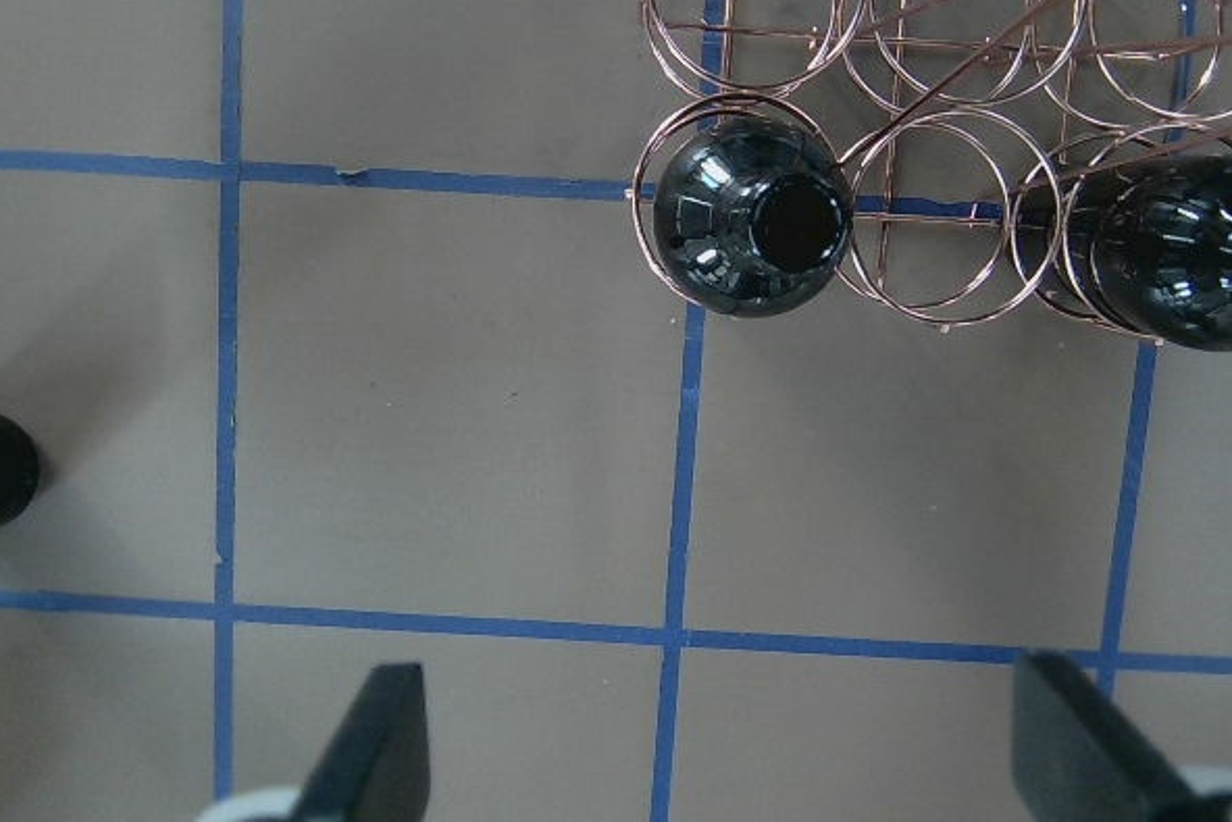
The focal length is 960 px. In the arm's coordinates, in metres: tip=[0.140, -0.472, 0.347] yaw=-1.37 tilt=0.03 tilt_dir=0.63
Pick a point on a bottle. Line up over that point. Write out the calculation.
Bottle: pixel (750, 196)
Where the gripper would land: (675, 389)
Gap right in the picture ≈ 0.016 m
Gap up in the picture ≈ 0.085 m
Picture right, in the arm's axes = (cos(yaw), sin(yaw)) = (cos(-1.37), sin(-1.37)) = (0.199, -0.980)
Picture up, in the arm's axes = (-sin(yaw), cos(yaw)) = (0.980, 0.199)
Move = gap right × picture right + gap up × picture up = 0.016 × (0.199, -0.980) + 0.085 × (0.980, 0.199) = (0.086, 0.001) m
Target = tip + move = (0.140, -0.472) + (0.086, 0.001) = (0.226, -0.471) m
Length of the move = √(0.086² + 0.001²) = 0.086 m
Lined up already (within 0.02 m)? 0.086 ≥ 0.02, so no
